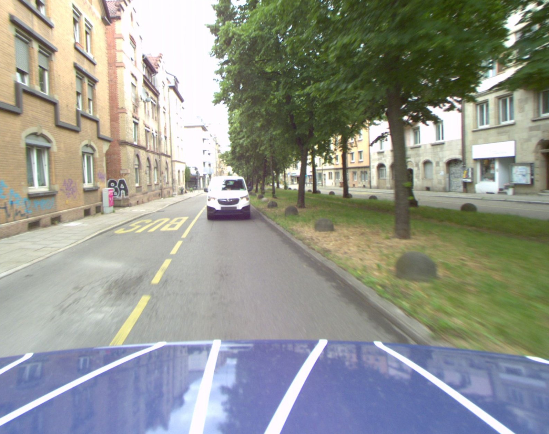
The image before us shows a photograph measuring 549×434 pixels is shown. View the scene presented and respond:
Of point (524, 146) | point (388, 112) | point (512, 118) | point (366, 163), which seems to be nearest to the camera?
point (388, 112)

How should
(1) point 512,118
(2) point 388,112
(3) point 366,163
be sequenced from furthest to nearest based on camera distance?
(3) point 366,163 > (1) point 512,118 > (2) point 388,112

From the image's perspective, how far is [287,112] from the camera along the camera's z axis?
12.6 metres

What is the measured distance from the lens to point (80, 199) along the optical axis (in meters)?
13.0

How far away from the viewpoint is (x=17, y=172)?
28.4 feet

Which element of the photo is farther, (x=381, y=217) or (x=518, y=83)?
(x=381, y=217)

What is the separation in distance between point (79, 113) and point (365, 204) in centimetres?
1462

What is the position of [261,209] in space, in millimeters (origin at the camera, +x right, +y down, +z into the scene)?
(-853, -448, 17043)

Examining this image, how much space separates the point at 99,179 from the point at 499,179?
25.7 m

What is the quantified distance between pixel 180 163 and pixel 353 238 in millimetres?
37846

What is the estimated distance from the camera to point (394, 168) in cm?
666

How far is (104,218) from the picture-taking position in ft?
46.9

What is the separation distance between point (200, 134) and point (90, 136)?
197ft

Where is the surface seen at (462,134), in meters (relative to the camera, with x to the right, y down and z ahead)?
(13.94, -6.47, 26.59)

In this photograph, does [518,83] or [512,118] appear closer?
[518,83]

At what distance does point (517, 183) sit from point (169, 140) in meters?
30.6

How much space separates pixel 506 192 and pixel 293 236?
2092cm

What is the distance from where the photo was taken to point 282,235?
9.29 metres

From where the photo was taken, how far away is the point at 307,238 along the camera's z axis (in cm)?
861

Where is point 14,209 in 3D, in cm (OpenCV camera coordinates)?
(-819, -18, 860)

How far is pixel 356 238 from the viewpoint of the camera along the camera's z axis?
329 inches

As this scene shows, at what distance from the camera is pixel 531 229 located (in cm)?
919

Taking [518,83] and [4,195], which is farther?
[4,195]
